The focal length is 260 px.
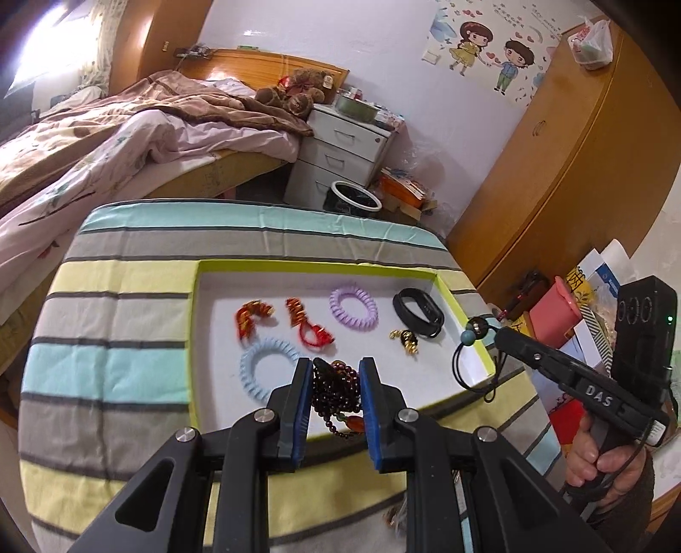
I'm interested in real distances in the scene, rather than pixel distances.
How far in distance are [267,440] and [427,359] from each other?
0.220 m

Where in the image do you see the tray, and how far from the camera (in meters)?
[194, 340], 0.164 meters

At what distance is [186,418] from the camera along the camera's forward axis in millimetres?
142

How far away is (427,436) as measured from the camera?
68 millimetres

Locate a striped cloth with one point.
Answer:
(107, 323)

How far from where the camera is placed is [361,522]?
0.133 meters

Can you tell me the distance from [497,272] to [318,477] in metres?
1.005

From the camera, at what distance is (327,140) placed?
1.084 m

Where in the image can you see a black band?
(419, 313)

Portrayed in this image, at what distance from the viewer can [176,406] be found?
0.474ft

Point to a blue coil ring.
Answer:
[266,368]

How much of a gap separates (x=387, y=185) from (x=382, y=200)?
9.7cm

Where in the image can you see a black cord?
[462, 368]

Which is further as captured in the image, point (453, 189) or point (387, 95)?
point (453, 189)

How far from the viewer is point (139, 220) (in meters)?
0.239

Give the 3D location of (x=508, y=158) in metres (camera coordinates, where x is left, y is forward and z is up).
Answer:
(-0.942, 1.060, 0.768)

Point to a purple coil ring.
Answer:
(354, 309)

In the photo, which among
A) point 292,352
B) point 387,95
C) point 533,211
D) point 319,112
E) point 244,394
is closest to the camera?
point 244,394

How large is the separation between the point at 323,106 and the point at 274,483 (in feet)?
4.482

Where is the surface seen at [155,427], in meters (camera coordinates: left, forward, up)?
(0.121, 0.127, -0.086)

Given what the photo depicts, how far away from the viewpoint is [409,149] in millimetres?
1384

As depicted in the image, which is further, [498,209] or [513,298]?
[498,209]

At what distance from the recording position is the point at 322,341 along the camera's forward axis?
0.714 feet
